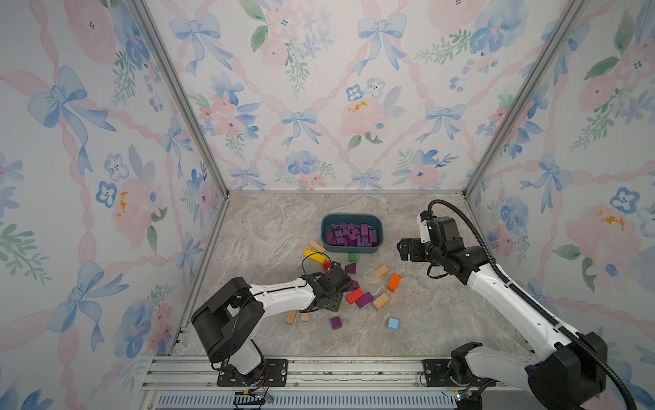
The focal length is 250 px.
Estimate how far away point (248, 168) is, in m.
1.164
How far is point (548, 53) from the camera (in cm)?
77.6
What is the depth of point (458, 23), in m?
0.756
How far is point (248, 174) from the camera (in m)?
1.191
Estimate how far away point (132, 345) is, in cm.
70.0
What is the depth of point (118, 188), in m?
0.630
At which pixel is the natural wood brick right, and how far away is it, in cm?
(383, 270), 96.5 cm
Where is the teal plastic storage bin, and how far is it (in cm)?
(351, 233), 104.1 cm
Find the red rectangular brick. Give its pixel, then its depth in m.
(351, 298), 0.897 m
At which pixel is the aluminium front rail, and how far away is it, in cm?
(315, 382), 74.5 cm
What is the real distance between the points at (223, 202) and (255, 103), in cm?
52.3
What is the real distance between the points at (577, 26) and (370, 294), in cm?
100.0
